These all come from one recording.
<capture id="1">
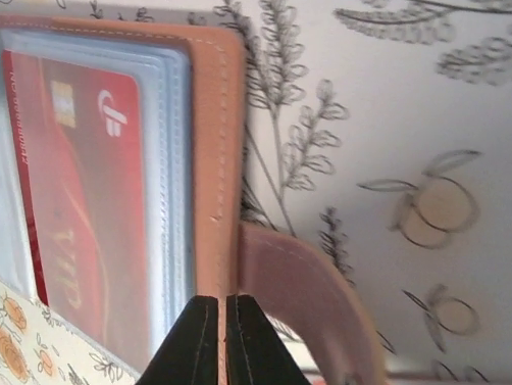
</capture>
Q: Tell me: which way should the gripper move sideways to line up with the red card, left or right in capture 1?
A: left
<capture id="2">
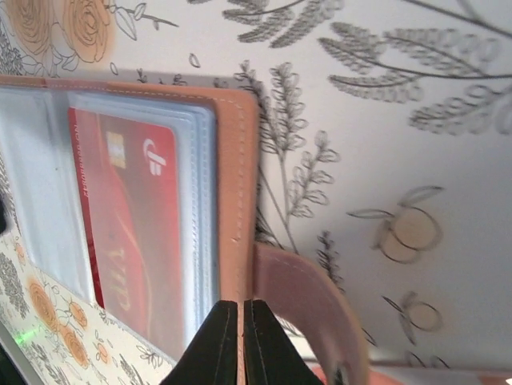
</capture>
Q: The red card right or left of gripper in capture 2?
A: left
